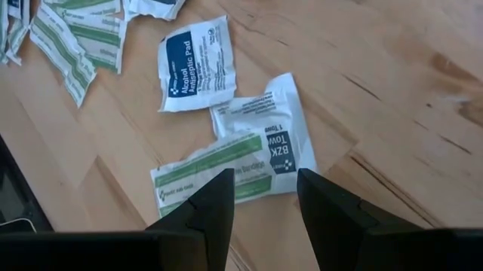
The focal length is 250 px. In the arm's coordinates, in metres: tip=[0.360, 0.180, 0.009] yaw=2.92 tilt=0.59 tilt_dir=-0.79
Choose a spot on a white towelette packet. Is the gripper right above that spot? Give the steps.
White towelette packet: pixel (266, 129)
Going straight down, the gripper lands at: (279, 172)
Error right in the picture: about -0.008 m
Error up in the picture: about 0.021 m
Picture right, in the arm's axes = (cos(yaw), sin(yaw)) = (cos(2.92), sin(2.92)) = (-0.976, 0.220)
Picture up, in the arm's axes = (-sin(yaw), cos(yaw)) = (-0.220, -0.976)
Move = error right * picture right + error up * picture up = -0.008 * (-0.976, 0.220) + 0.021 * (-0.220, -0.976) = (0.003, -0.022) m
Goal = tip + move = (0.360, 0.180) + (0.003, -0.022) = (0.363, 0.158) m
Length of the move = sqrt(0.003^2 + (-0.022)^2) = 0.022 m
Lined up (within 0.02 m)? 0.022 >= 0.02, so no
